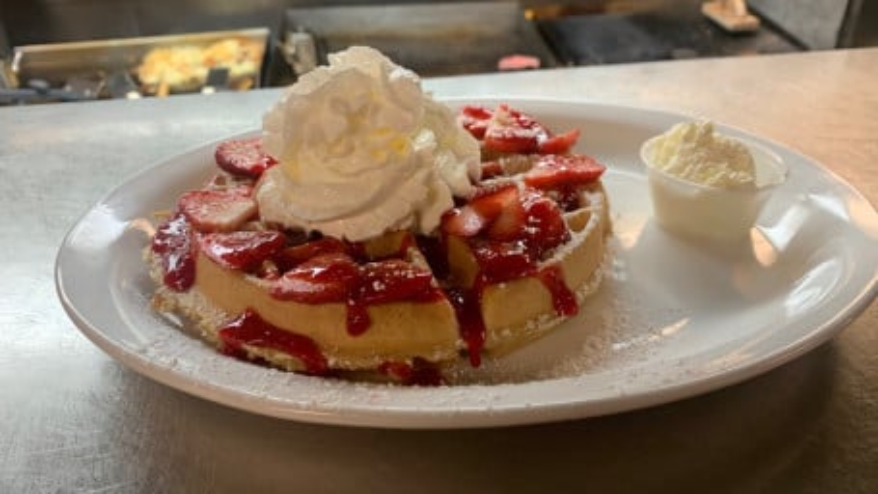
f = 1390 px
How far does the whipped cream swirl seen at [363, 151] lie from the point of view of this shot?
21.7 in.

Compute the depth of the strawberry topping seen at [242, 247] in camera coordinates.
21.7 in.

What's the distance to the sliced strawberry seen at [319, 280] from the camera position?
20.7 in.

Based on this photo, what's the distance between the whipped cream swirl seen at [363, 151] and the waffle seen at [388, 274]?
2.2 in.

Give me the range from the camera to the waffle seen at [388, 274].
20.8 in.

